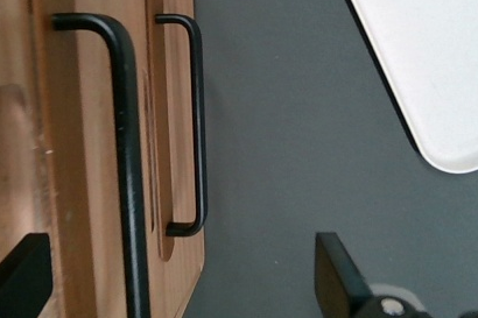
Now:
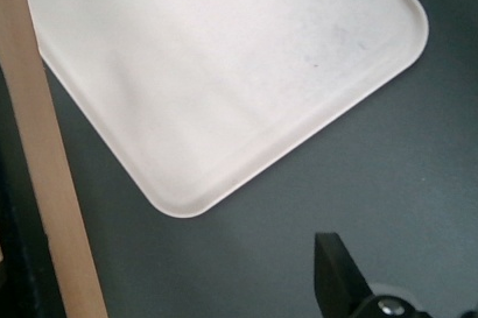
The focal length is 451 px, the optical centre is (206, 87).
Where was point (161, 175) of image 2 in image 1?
[431, 130]
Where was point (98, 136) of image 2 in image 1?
[378, 83]
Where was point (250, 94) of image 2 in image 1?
out of view
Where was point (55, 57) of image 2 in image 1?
[357, 2]
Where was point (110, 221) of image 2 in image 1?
[367, 162]
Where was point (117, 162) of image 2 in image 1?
[390, 110]
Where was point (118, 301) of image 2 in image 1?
[353, 232]
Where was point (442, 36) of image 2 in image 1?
out of view
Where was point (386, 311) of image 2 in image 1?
on the gripper
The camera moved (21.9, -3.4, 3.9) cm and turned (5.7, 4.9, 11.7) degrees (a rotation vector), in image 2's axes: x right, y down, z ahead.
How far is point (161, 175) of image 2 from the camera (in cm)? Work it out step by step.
In image 1: (431, 130)
Lens distortion: small
Corrected for the turn = (431, 130) rotated by (-5.7, -4.9, -11.7) degrees = (395, 131)
Disparity in x = 395 - 161 = 234 px
Pixels from centre = 395 - 206 = 189 px
Depth = (focal length * move right - pixels from centre * move ahead) / disparity = (451 * 21.9 - 189 * 3.9) / 234 = (9876.9 - 737.1) / 234 = 9139.8 / 234 = 39.1 cm
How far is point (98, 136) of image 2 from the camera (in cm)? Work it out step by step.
In image 1: (378, 83)
Lens distortion: small
Corrected for the turn = (378, 83) rotated by (-5.7, -4.9, -11.7) degrees = (336, 97)
Disparity in x = 336 - 98 = 238 px
Pixels from centre = 336 - 206 = 130 px
Depth = (focal length * move right - pixels from centre * move ahead) / disparity = (451 * 21.9 - 130 * 3.9) / 238 = (9876.9 - 507) / 238 = 9369.9 / 238 = 39.4 cm
